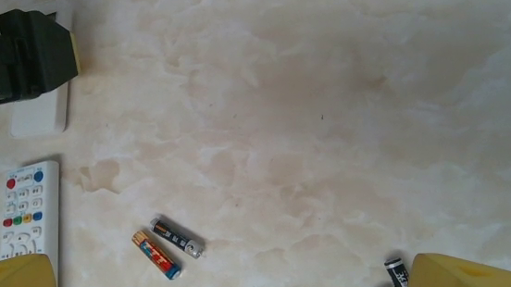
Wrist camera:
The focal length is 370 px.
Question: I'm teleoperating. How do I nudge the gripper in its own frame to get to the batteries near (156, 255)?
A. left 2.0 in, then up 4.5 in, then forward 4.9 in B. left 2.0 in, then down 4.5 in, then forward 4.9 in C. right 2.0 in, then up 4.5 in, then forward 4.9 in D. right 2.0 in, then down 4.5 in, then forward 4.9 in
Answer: B.

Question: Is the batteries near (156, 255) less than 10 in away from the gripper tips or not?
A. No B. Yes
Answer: B.

